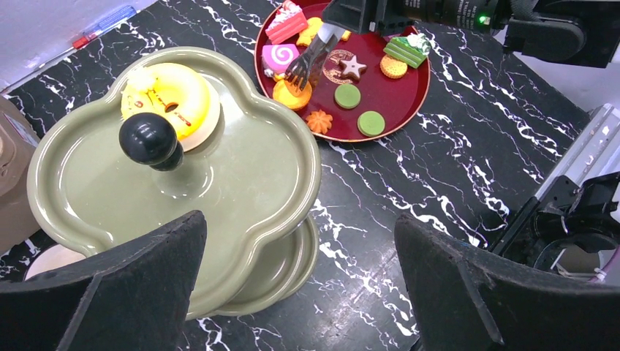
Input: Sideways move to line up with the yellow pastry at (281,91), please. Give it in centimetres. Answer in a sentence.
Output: Seen from the wrist camera, the yellow pastry at (281,91) is offset from the fingertips by 3.5 centimetres to the left.
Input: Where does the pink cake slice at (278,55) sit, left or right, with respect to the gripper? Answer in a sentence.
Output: For alignment with the pink cake slice at (278,55), the direction of travel is left.
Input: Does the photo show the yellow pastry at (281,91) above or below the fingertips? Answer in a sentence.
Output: In the photo, the yellow pastry at (281,91) is above the fingertips.
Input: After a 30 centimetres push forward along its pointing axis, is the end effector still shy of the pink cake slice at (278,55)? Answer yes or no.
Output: yes
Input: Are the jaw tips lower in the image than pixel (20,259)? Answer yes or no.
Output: No.
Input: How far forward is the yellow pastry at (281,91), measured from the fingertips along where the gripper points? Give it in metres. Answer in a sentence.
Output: The gripper's remaining advance to be level with the yellow pastry at (281,91) is 0.350 metres.
